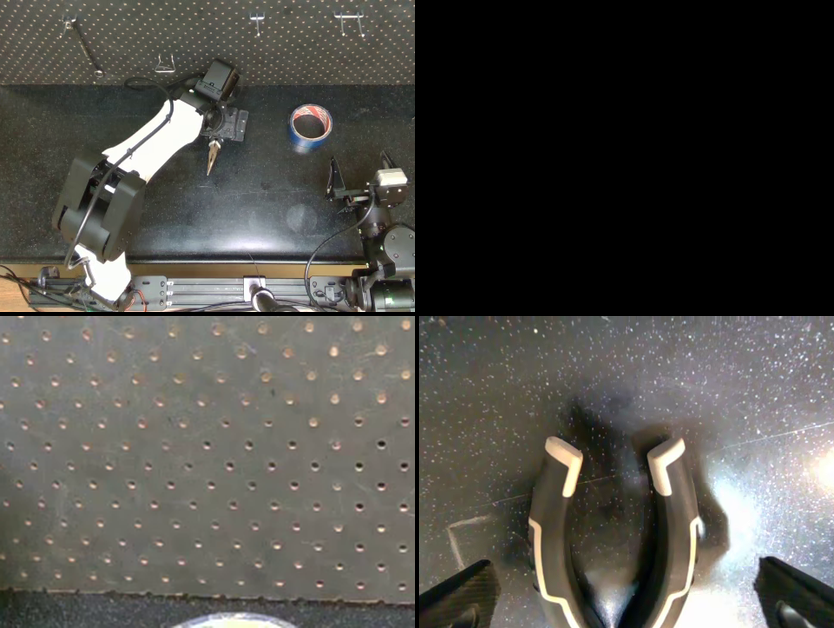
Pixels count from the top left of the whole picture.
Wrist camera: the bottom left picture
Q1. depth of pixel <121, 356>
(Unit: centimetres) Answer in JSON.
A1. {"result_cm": 35.0}

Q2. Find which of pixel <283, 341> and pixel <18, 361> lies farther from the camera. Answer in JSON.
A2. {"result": "pixel <18, 361>"}

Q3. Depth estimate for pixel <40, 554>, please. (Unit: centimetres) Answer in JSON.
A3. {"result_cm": 41.7}

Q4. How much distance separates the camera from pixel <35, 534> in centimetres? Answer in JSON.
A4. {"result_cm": 41.3}

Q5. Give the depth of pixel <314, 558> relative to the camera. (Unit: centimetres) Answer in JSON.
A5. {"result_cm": 34.9}

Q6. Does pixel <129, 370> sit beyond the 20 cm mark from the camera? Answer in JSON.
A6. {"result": true}

